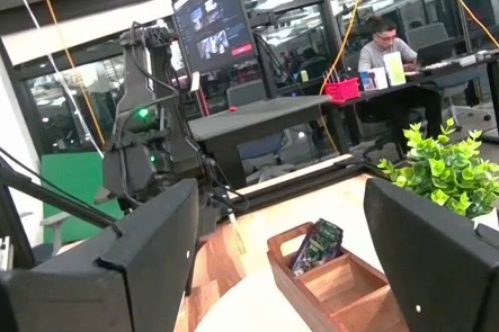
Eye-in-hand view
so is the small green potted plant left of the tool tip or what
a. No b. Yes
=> a
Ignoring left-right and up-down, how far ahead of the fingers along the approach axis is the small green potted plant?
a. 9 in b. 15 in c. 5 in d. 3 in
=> a
